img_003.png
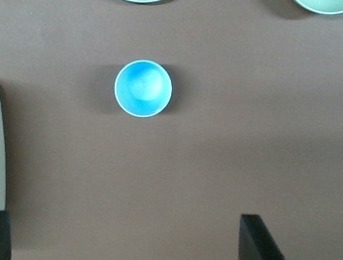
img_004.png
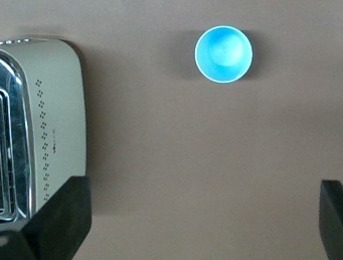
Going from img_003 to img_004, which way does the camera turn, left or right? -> Left
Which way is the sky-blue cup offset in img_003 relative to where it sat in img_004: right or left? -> Left
